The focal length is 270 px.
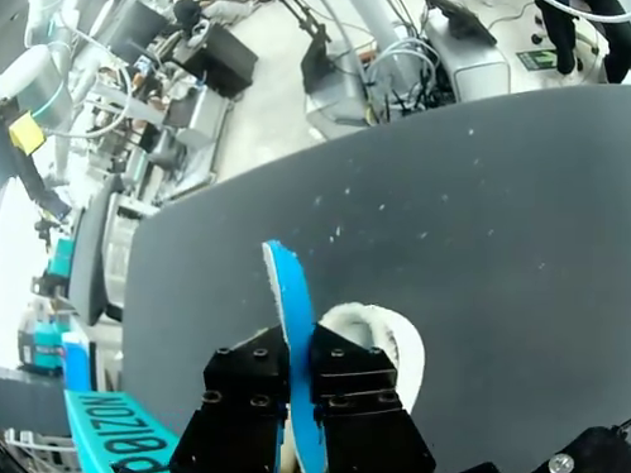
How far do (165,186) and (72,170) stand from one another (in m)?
2.40

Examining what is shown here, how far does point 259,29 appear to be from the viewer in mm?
2277

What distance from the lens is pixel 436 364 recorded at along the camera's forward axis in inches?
6.36

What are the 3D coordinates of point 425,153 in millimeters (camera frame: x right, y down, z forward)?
(94, -69, 206)

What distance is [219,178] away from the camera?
5.640 ft

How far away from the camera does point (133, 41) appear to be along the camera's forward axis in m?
1.29

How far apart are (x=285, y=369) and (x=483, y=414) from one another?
0.530ft

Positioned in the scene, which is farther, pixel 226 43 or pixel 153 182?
pixel 153 182

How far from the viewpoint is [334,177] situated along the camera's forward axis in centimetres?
25.2

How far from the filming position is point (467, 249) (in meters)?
0.17

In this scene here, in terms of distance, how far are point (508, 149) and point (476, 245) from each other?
85 mm

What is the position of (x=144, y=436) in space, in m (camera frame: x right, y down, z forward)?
(-0.250, 0.307, 0.254)

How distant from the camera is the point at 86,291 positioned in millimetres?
870

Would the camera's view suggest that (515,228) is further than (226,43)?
No

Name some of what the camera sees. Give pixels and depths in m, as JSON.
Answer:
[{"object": "blue insole", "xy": [290, 287], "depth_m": 0.107}]

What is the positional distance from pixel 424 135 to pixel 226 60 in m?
2.13

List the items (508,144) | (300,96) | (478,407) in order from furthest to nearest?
(300,96) → (508,144) → (478,407)

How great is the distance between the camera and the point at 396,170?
0.715ft
